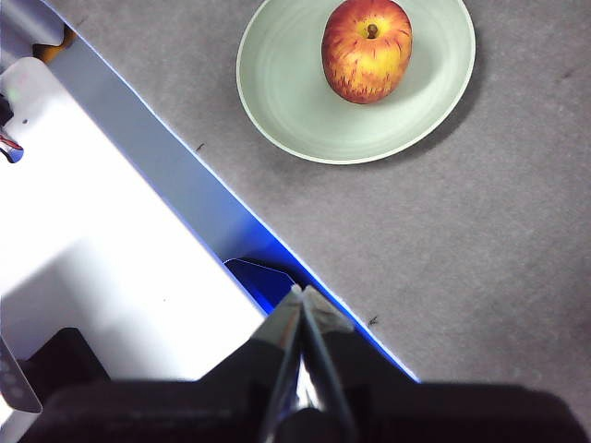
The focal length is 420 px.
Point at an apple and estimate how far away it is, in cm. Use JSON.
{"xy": [367, 32], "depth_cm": 30.4}
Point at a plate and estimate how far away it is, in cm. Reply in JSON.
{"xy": [290, 101], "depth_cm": 37.8}
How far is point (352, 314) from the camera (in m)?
0.322
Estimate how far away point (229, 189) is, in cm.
36.9
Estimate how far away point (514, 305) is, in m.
0.300
